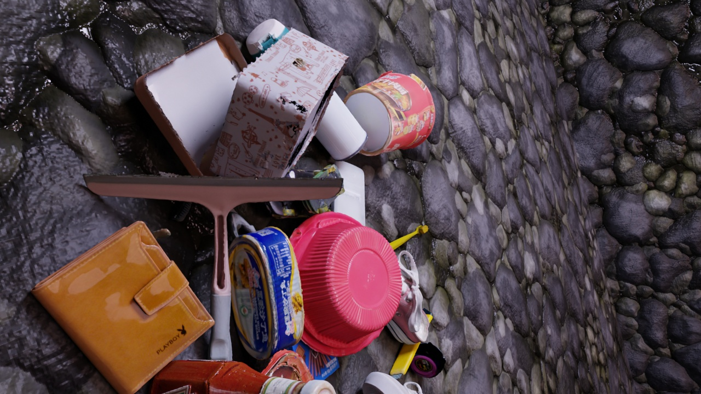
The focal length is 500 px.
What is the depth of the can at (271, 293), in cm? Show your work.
Opposite edges: (250, 233), (270, 356)
True span across the view ~ 14.6 cm
Span in pixels = sqrt((270 - 250)**2 + (356 - 233)**2) = 125 px
Depth = focal length * true span / span in pixels = 500 * 14.6 / 125 = 58.4 cm
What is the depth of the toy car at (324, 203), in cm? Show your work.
Opposite edges: (327, 165), (327, 211)
True span across the view ~ 6.2 cm
Span in pixels = 211 - 165 = 46 px
Depth = focal length * true span / span in pixels = 500 * 6.2 / 46 = 67.4 cm
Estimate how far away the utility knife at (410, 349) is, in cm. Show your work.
Opposite edges: (428, 310), (394, 378)
True span across the view ~ 13.0 cm
Span in pixels = sqrt((428 - 394)**2 + (378 - 310)**2) = 76 px
Depth = focal length * true span / span in pixels = 500 * 13.0 / 76 = 85.5 cm
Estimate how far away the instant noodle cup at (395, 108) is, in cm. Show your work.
Opposite edges: (355, 118), (431, 94)
True span across the view ~ 13.3 cm
Span in pixels = sqrt((431 - 355)**2 + (118 - 94)**2) = 80 px
Depth = focal length * true span / span in pixels = 500 * 13.3 / 80 = 83.1 cm
